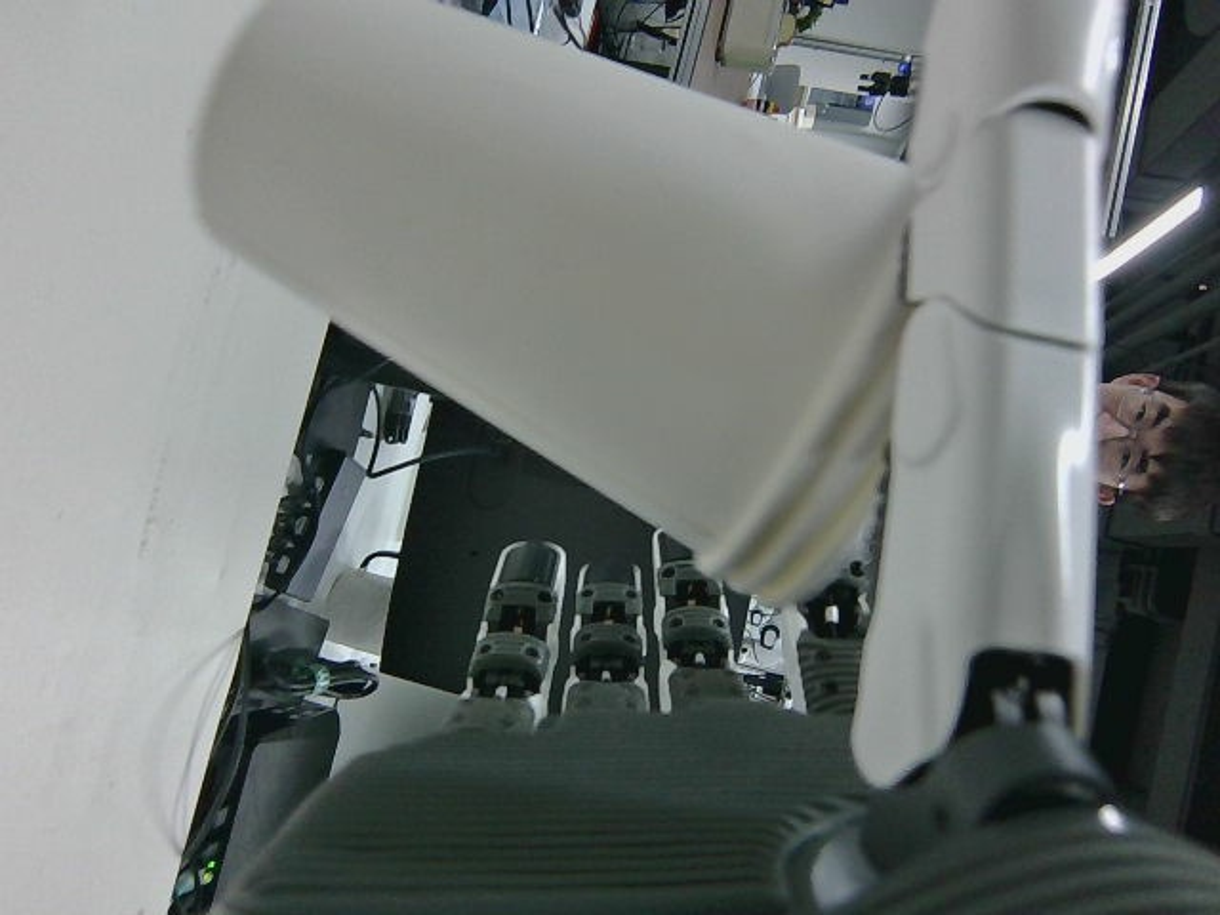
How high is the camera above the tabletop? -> The camera is at 31.3 centimetres.
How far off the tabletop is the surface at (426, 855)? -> It's 29.3 centimetres up.
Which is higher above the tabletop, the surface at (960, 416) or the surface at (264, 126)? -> It's the surface at (960, 416).
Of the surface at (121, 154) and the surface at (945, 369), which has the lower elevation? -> The surface at (121, 154) is lower.
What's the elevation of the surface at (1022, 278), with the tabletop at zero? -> Its height is 33.4 centimetres.
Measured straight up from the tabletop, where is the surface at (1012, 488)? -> Its height is 33.6 centimetres.
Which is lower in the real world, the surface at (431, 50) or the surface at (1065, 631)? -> The surface at (431, 50) is lower.
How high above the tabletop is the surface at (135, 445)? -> It's 0.0 centimetres up.
